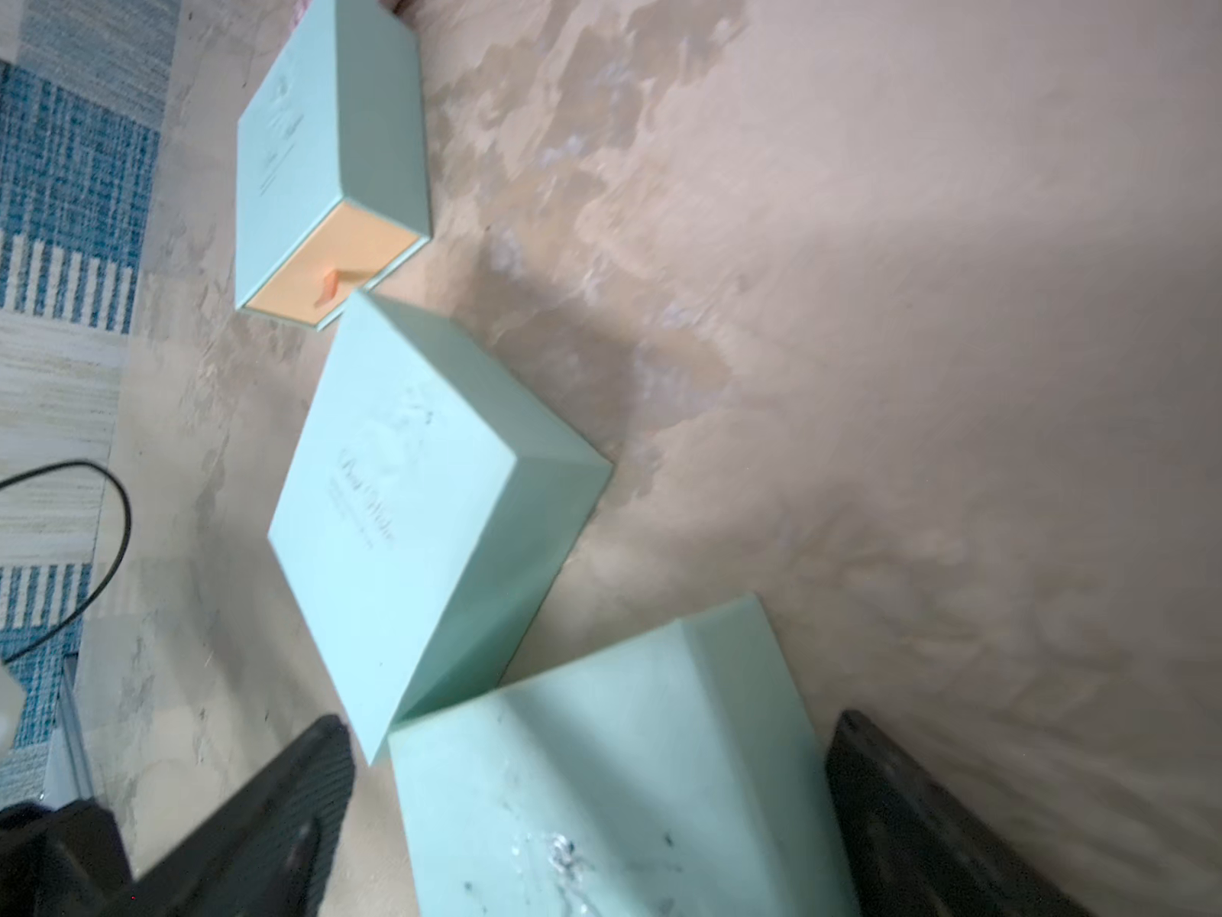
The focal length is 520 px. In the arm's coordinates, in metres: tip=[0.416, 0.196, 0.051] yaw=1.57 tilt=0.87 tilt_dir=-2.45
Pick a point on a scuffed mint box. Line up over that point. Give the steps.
Scuffed mint box: at (654, 754)
Where the gripper would land: (588, 748)
Error right in the picture ≈ 0.015 m
Error up in the picture ≈ 0.003 m
Picture right, in the arm's axes = (cos(yaw), sin(yaw)) = (cos(1.57), sin(1.57)) = (0.001, 1.000)
Picture up, in the arm's axes = (-sin(yaw), cos(yaw)) = (-1.000, 0.001)
Move = error right × picture right + error up × picture up = 0.015 × (0.001, 1.000) + 0.003 × (-1.000, 0.001) = (-0.003, 0.015) m
Target = tip + move = (0.416, 0.196) + (-0.003, 0.015) = (0.413, 0.211) m
Length of the move = √((-0.003)² + 0.015²) = 0.015 m
Lined up already (within 0.02 m)? 0.015 < 0.02, so yes
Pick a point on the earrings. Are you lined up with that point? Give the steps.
Earrings: at (560, 853)
Where the gripper would land: (588, 748)
Error right in the picture ≈ -0.006 m
Error up in the picture ≈ -0.018 m
Picture right, in the arm's axes = (cos(yaw), sin(yaw)) = (cos(1.57), sin(1.57)) = (0.001, 1.000)
Picture up, in the arm's axes = (-sin(yaw), cos(yaw)) = (-1.000, 0.001)
Move = error right × picture right + error up × picture up = -0.006 × (0.001, 1.000) + (-0.018) × (-1.000, 0.001) = (0.018, -0.006) m
Target = tip + move = (0.416, 0.196) + (0.018, -0.006) = (0.434, 0.190) m
Length of the move = √(0.018² + (-0.006)²) = 0.019 m
Lined up (within 0.02 m)? 0.019 < 0.02, so yes
